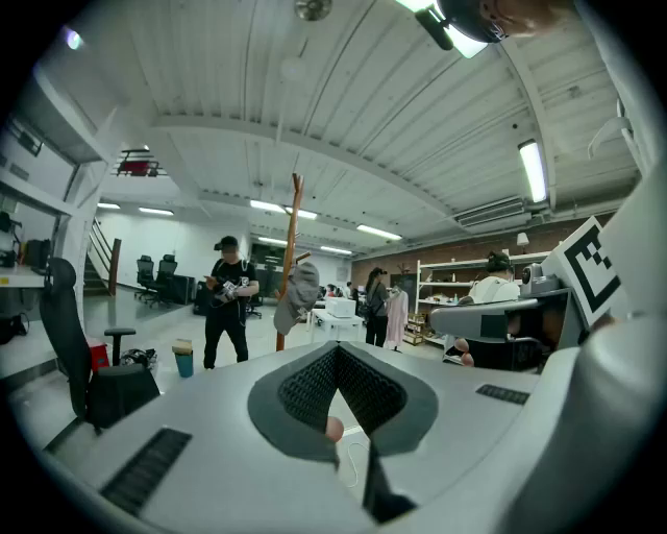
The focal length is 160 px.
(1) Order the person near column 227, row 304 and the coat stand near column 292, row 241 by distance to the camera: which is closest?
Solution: coat stand
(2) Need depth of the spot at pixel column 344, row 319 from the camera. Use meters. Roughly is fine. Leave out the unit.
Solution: 2.1
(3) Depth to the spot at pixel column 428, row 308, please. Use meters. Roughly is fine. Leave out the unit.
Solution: 3.4
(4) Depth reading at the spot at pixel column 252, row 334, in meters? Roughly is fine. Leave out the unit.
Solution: 2.8
